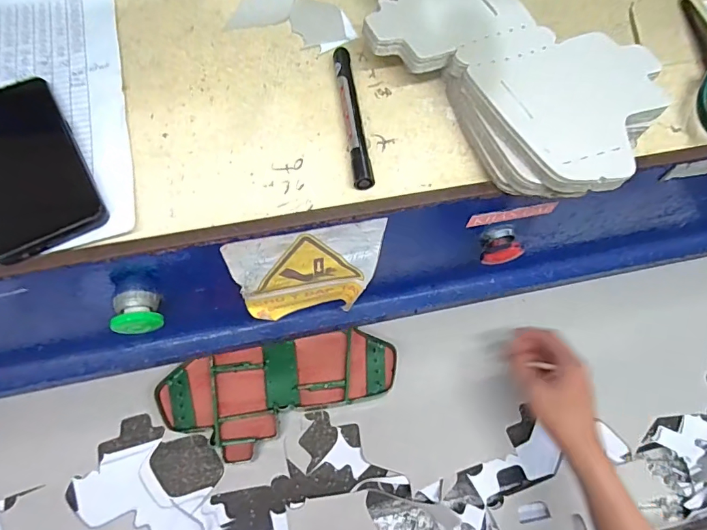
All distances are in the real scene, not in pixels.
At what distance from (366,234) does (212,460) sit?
1.219 feet

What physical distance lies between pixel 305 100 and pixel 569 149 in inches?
8.56

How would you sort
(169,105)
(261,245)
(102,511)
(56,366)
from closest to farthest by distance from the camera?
(261,245) < (169,105) < (56,366) < (102,511)

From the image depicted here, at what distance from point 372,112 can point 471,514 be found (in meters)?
0.47

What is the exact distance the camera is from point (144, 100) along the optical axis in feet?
1.25

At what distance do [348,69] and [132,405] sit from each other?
0.48m

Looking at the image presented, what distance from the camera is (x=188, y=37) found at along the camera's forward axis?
16.41 inches

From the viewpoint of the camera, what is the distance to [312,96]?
0.39 metres

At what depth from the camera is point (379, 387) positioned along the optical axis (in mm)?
562

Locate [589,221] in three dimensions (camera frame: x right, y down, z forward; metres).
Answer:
(0.237, -0.043, 0.447)

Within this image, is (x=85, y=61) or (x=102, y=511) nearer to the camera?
(x=85, y=61)

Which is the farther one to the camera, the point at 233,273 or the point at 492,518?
the point at 492,518

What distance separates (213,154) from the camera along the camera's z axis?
1.187ft

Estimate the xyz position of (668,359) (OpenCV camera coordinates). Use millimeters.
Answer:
(482, 144, 683)

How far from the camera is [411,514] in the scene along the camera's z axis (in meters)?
0.56

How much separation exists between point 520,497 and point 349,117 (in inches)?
19.38

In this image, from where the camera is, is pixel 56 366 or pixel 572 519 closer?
pixel 56 366

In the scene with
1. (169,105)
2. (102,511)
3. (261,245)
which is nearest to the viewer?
(261,245)

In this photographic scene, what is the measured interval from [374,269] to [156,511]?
15.39 inches

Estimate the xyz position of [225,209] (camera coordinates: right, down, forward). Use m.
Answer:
(-0.097, -0.042, 0.340)

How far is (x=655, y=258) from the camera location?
55.5cm

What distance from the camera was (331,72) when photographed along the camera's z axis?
1.326ft

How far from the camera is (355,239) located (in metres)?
0.37
